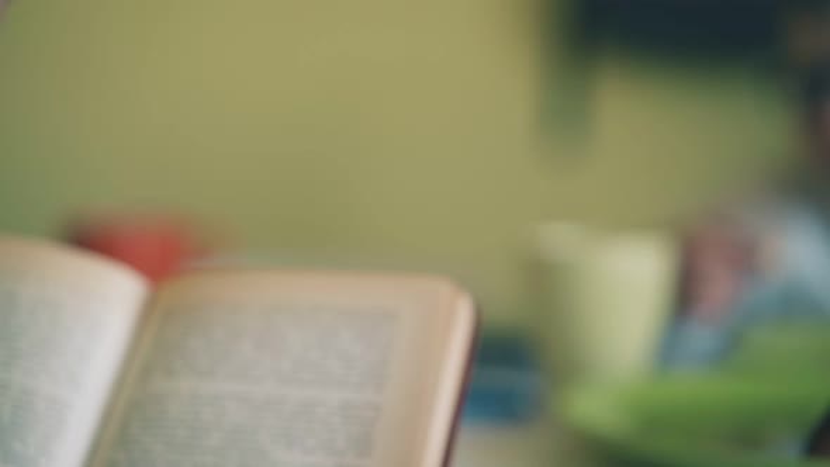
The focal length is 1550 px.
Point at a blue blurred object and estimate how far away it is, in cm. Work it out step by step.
Position in the image: (504, 381)
Endpoints: (498, 422), (511, 334)
Apparent span = sqrt((511 - 498)^2 + (422 - 334)^2) = 89 px
Actual span: about 10.2 cm
Distance = focal length * actual span / apparent span = 1550 * 10.2 / 89 = 177.6 cm
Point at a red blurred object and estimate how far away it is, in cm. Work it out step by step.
Position in the image: (141, 242)
Endpoints: (69, 232), (204, 252)
Apparent span = sqrt((204 - 69)^2 + (252 - 232)^2) = 136 px
Actual span: about 15.7 cm
Distance = focal length * actual span / apparent span = 1550 * 15.7 / 136 = 178.9 cm
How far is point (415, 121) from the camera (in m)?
1.941
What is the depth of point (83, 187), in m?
1.986
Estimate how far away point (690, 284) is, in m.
1.788
